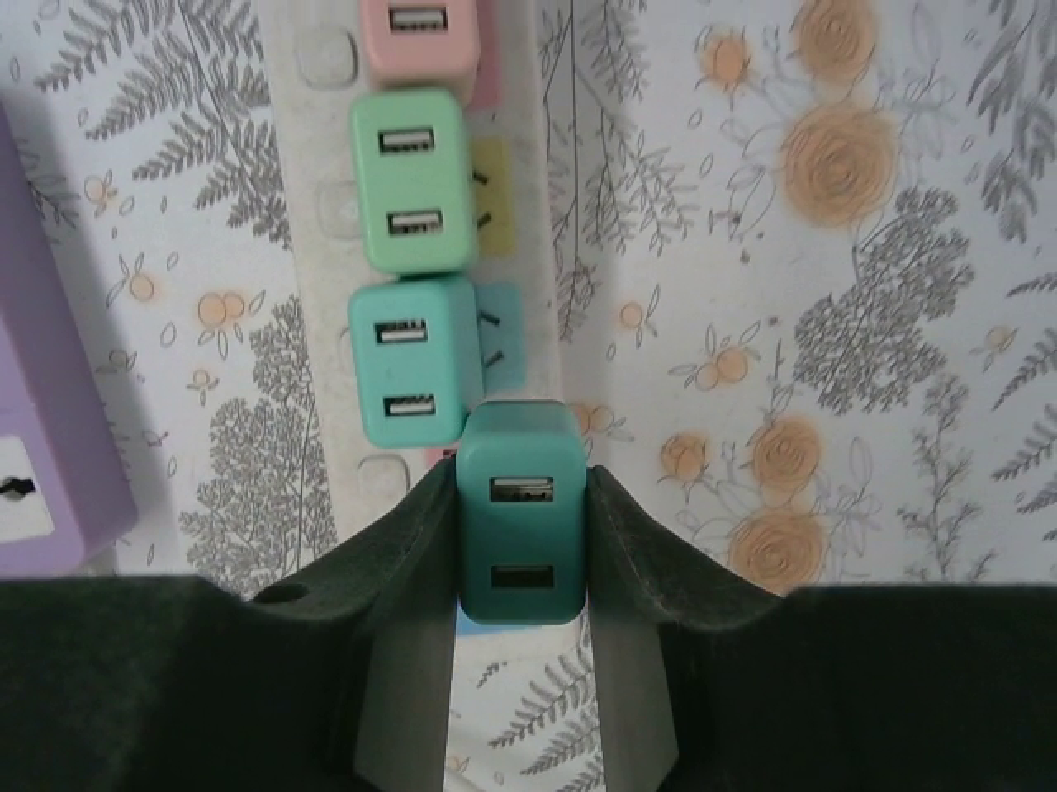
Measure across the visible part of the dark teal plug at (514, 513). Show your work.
True size ≈ 2.1 cm
Edges: (461, 513), (585, 513)
Size in pixels = 585 - 461 = 124 px
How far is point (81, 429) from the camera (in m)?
0.216
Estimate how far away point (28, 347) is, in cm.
19.9
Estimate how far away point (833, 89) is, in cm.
22.1
